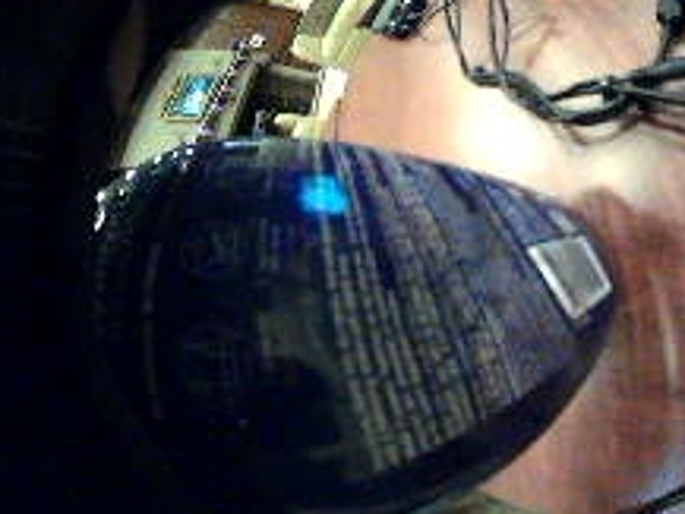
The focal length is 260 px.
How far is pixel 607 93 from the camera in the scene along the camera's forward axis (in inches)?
2.09

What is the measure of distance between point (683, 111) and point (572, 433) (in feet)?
0.689

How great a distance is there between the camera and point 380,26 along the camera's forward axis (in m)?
0.293

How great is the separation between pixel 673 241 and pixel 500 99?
15.6 cm

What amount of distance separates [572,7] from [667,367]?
0.250 metres

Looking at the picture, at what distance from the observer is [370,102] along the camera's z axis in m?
0.348

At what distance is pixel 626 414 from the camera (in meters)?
0.065

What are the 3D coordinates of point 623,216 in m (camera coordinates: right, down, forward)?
(0.132, -0.017, 0.070)

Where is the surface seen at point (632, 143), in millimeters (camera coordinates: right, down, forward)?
(135, -56, 58)

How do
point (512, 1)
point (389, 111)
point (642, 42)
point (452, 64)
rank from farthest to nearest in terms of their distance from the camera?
point (389, 111) > point (452, 64) > point (512, 1) > point (642, 42)

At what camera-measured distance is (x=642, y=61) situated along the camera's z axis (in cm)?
3.8

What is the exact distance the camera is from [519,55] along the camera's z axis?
0.379 feet

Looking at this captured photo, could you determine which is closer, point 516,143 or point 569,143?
point 569,143

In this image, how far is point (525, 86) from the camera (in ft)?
0.311

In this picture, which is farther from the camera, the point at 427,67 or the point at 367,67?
the point at 367,67

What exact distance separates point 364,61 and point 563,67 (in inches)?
16.16

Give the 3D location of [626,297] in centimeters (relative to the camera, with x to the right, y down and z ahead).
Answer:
(13.3, 2.9, 7.1)

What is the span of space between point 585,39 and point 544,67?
3.8cm

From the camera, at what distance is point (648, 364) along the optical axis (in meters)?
0.057

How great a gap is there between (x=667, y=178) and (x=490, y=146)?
125 mm

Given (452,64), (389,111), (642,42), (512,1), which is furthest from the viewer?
(389,111)

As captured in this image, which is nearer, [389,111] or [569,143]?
[569,143]

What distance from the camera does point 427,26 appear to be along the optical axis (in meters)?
0.227
